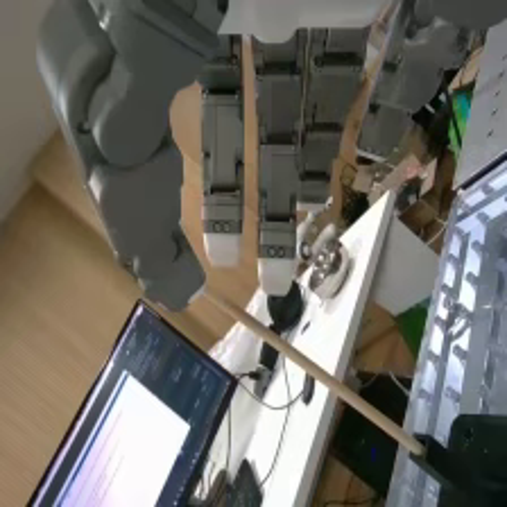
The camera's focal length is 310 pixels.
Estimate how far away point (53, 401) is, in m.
2.234
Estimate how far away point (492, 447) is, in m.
0.164
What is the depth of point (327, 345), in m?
0.618
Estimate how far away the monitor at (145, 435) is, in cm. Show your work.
Physical span ≈ 32.6 cm
Edge pixels: (85, 403), (202, 466)
Span in the image = √((202 - 85)² + (466 - 403)²) = 133 px
Distance = focal length · physical span / span in the image = 310 · 32.6 / 133 = 76.0 cm
